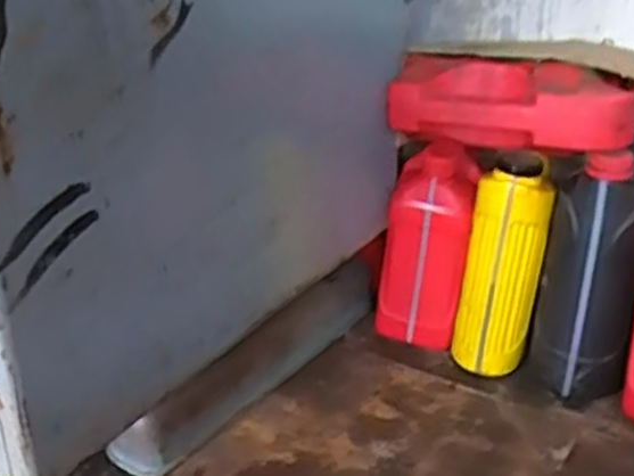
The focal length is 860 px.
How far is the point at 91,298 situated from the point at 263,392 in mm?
439

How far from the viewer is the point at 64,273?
659 mm

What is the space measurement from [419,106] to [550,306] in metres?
0.30

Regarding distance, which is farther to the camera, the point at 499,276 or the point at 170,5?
the point at 499,276

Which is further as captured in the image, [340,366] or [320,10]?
[340,366]

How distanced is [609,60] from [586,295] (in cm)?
27.3

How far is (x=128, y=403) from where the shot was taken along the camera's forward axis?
756mm

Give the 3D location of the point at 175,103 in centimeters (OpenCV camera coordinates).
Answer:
(-11.9, -11.4, 72.3)

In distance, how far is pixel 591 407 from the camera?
1.08 m

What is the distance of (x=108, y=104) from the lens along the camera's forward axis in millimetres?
661

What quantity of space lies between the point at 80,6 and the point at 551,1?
27.54 inches

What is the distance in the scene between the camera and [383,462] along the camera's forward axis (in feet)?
3.23

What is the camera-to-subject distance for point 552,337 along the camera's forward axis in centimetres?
109.1

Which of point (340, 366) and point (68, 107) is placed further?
point (340, 366)

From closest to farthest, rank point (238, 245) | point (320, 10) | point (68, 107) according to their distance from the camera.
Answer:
point (68, 107)
point (238, 245)
point (320, 10)

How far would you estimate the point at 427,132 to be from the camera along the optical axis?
1047 millimetres

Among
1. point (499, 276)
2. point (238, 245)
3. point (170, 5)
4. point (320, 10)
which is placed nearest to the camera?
point (170, 5)

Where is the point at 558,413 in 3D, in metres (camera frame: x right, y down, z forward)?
(0.297, 0.217, 1.075)

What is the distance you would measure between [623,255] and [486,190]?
173 millimetres

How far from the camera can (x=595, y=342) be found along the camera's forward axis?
1.06 m

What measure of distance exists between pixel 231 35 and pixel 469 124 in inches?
12.27

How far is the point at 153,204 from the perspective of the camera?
2.356 ft

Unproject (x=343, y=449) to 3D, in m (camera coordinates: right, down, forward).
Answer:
(0.030, 0.245, 1.001)
